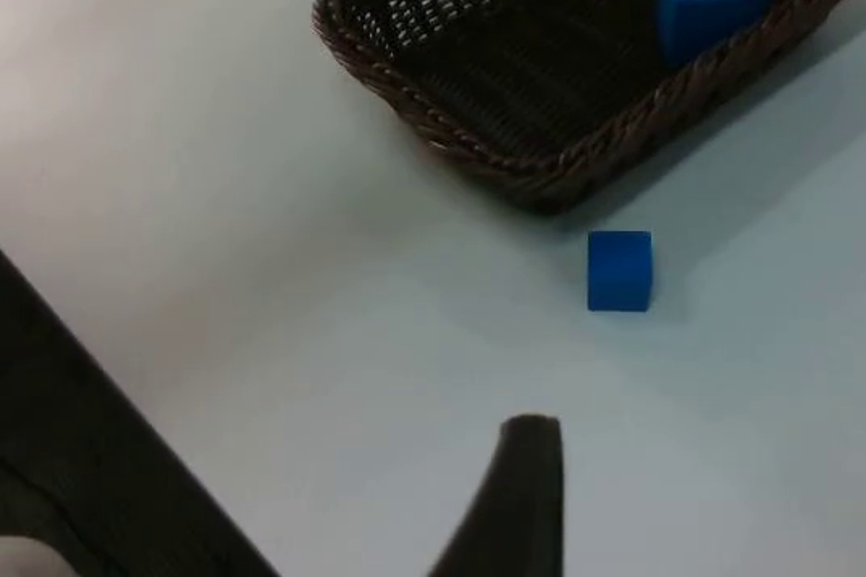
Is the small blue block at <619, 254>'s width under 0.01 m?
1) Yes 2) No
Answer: 2
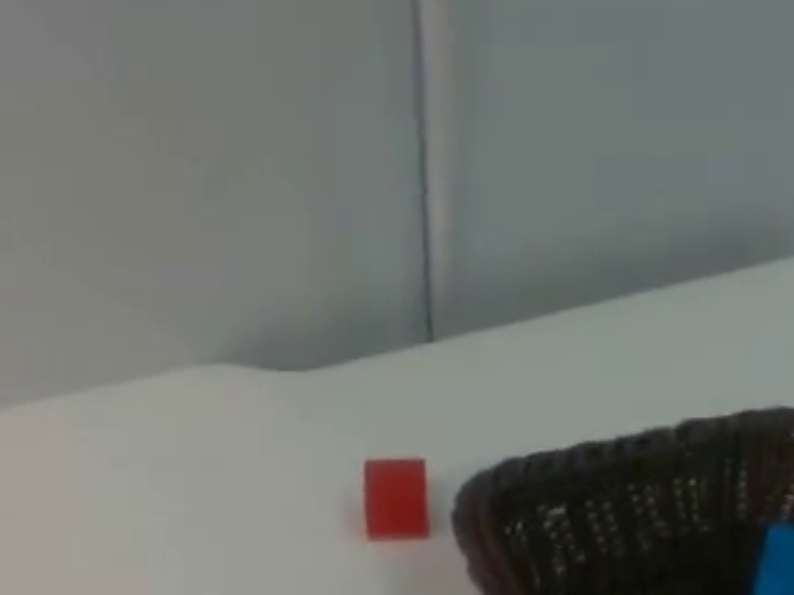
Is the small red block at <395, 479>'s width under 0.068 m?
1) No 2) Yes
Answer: 2
